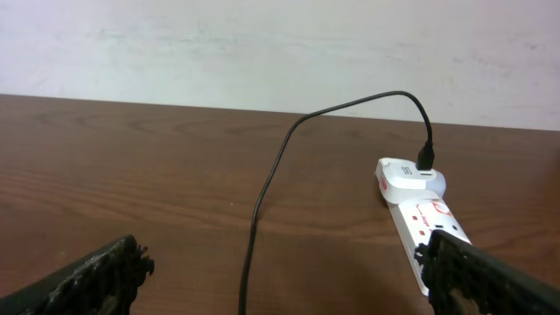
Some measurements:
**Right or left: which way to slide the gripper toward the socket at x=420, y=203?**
right

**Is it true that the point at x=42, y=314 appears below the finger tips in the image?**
yes

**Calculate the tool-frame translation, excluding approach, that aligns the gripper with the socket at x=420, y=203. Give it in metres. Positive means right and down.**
[0.160, 0.110]

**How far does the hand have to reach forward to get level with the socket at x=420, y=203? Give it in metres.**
0.198

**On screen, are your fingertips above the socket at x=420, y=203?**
no

